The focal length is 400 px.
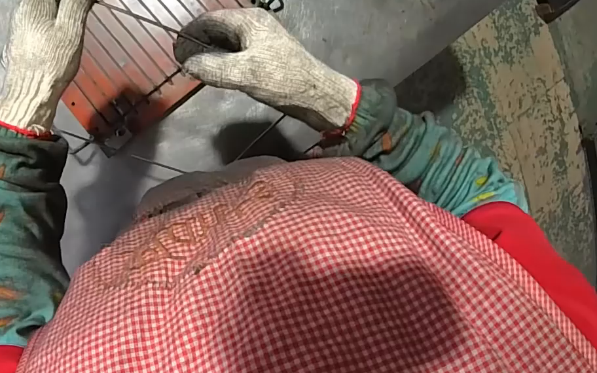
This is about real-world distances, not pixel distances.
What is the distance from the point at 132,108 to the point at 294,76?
0.30 meters

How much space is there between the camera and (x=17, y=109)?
24.3cm

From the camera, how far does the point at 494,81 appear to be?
1.39 metres

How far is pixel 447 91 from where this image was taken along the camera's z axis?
1365 millimetres

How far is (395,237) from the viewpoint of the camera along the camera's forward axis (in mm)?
218

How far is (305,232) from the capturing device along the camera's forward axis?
21.8 cm

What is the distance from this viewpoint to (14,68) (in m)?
0.24

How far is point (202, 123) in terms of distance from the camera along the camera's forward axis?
0.54m

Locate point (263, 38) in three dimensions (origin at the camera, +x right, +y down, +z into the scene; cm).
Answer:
(-2.3, -11.2, 29.3)

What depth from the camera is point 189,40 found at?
1.005 ft

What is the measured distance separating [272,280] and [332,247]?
0.04 m

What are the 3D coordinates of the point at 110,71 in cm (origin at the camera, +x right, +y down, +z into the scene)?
(-24.4, -15.6, 47.8)

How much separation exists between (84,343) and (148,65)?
0.41 metres

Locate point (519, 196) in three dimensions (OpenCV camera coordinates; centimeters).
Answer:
(20.6, 1.0, 32.8)

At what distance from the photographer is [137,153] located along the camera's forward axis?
1.692 feet
